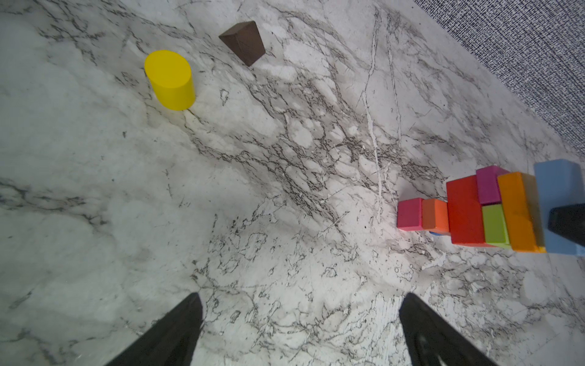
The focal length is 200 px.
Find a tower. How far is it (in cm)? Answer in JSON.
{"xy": [465, 210], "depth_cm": 19.4}
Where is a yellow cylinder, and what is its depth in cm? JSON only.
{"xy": [171, 84], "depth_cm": 15.0}
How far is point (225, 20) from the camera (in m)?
0.212
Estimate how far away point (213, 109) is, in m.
0.188
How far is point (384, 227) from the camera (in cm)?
23.3
